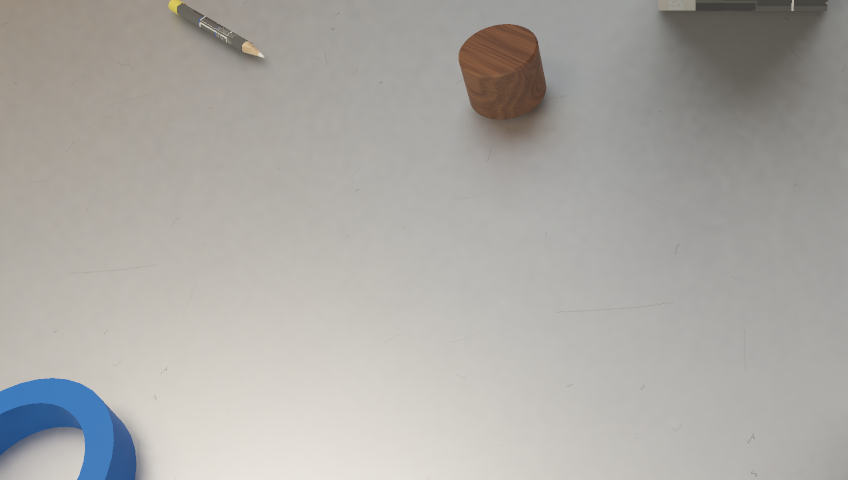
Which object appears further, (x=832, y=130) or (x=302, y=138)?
(x=302, y=138)

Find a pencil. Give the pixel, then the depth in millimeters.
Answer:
(214, 28), 704 millimeters

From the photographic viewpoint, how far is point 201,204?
601 mm

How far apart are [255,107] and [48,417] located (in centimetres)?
24.2

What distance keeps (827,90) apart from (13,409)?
1.510ft

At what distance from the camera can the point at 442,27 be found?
0.657 meters

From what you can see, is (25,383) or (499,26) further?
(499,26)

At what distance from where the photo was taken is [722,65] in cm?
57.1

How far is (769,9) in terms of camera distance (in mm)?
589

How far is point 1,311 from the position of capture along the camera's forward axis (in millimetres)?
583

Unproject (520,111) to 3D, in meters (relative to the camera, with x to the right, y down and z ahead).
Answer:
(0.057, -0.075, 0.580)

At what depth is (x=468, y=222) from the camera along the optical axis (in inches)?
21.25

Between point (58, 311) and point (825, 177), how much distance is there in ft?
1.399

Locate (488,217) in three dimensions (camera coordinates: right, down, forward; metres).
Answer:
(0.035, -0.012, 0.539)

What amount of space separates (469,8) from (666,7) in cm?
13.1

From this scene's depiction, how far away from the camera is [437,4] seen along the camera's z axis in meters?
0.675

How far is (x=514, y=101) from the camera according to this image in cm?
57.4

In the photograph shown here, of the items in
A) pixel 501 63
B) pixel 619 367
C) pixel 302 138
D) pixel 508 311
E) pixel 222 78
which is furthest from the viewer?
pixel 222 78
